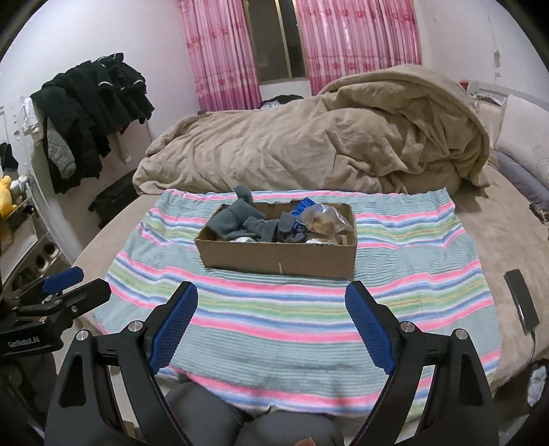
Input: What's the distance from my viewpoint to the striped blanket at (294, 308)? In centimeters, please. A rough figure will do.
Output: About 28 cm from the camera.
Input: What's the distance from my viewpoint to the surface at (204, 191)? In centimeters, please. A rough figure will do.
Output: About 65 cm from the camera.
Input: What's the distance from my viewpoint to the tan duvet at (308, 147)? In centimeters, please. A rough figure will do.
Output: About 49 cm from the camera.
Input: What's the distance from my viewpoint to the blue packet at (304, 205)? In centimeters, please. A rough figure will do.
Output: About 37 cm from the camera.
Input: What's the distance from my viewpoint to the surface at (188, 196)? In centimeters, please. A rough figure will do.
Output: About 56 cm from the camera.
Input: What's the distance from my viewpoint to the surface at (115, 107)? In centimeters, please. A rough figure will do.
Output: About 111 cm from the camera.
